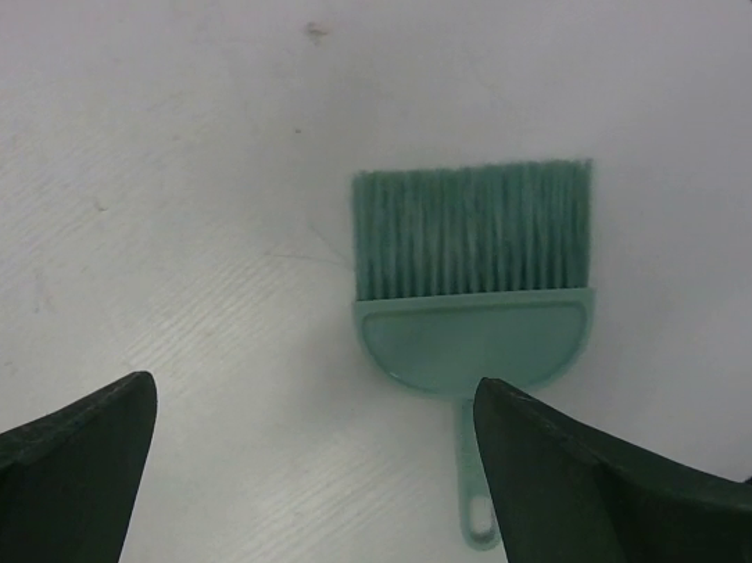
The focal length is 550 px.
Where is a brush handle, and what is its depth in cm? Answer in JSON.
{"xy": [482, 533], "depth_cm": 28.3}
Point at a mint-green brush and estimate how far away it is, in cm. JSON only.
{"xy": [475, 255], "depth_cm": 27.6}
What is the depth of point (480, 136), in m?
0.275
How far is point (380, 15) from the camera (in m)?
0.276
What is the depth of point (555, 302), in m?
0.273
